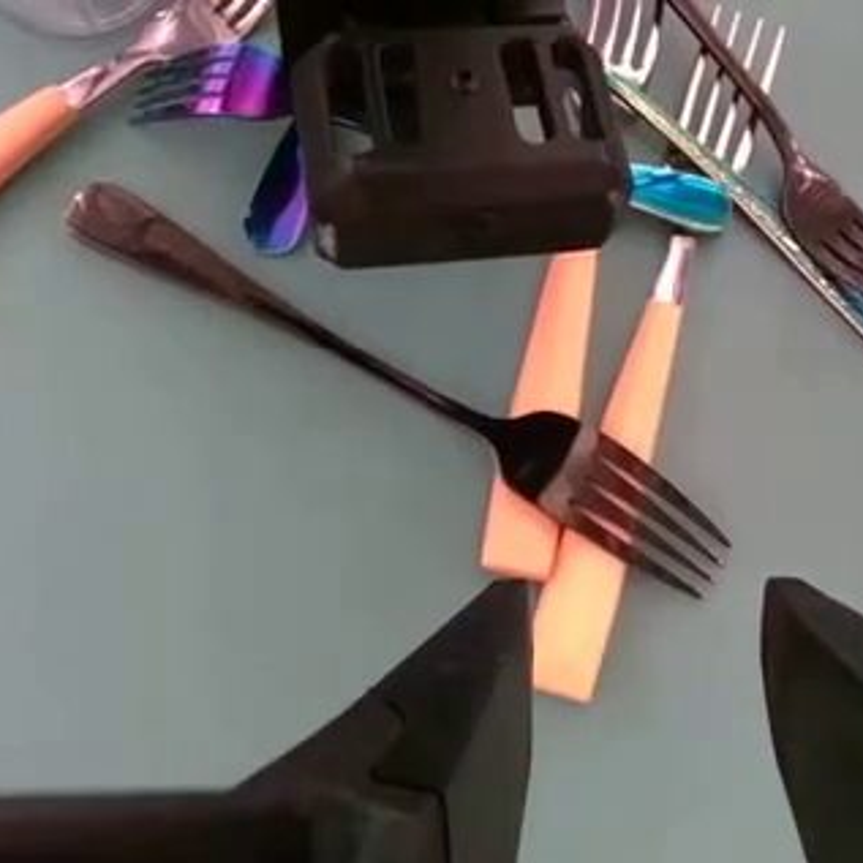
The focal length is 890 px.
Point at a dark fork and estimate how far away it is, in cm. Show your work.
Location: (567, 466)
Edges: (88, 185), (720, 561)
Apparent span = sqrt((720 - 88)**2 + (561 - 185)**2) = 735 px
Physical span ~ 20.2 cm
Distance from the camera = focal length * physical span / apparent span = 890 * 20.2 / 735 = 24.5 cm
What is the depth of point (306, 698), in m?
0.221
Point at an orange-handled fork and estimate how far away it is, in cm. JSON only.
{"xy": [578, 600], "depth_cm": 22.1}
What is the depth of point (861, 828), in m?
0.078
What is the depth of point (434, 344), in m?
0.244
